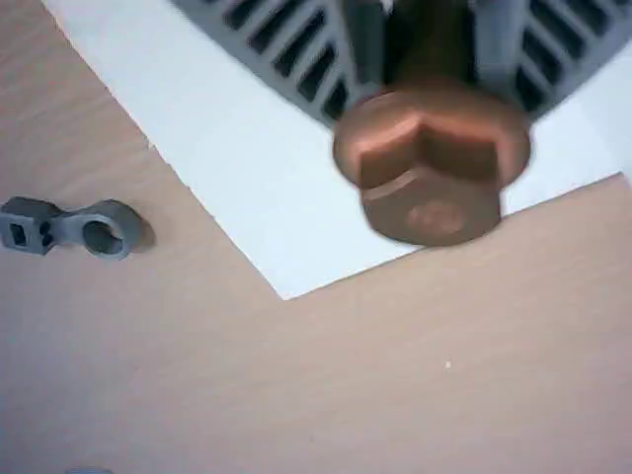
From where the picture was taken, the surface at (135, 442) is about 273 millimetres away.
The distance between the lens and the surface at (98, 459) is 276 millimetres.
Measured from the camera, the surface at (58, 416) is 268 millimetres away.
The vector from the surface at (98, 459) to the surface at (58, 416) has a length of 37 millimetres.
